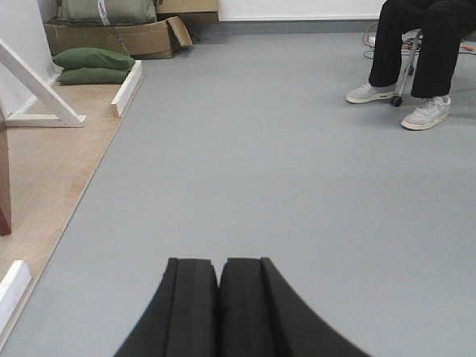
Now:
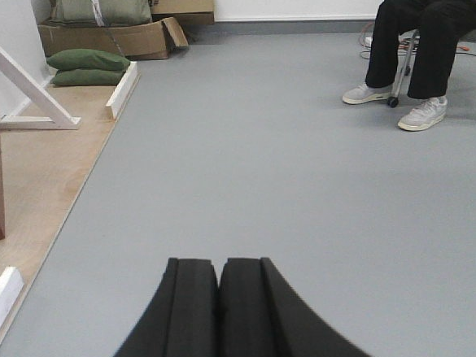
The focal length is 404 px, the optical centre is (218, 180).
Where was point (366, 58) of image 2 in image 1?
[370, 58]
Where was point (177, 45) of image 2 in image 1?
[182, 44]
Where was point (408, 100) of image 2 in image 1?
[411, 99]
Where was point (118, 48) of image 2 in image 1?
[123, 47]
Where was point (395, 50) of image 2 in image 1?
[399, 49]
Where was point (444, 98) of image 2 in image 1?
[448, 98]
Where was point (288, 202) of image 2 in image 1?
[291, 200]
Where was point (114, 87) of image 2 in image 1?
[119, 86]
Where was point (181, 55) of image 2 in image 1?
[186, 54]
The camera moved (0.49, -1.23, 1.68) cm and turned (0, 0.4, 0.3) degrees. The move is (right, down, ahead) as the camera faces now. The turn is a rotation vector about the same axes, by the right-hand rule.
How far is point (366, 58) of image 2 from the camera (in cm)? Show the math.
Match in image 1: (370, 58)
Lens distortion: small
With the camera's turn undone = (370, 58) rotated by (0, -0.4, -0.3) degrees = (366, 58)
Shift in x = 366 - 366 = 0 px, too small to triangulate
Estimated depth: about 283.3 cm
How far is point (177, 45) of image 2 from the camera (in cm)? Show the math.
Match in image 1: (182, 44)
Lens distortion: small
With the camera's turn undone = (182, 44) rotated by (0, -0.4, -0.3) degrees = (178, 44)
Shift in x = 178 - 177 = 1 px, too small to triangulate
Estimated depth: about 287.9 cm
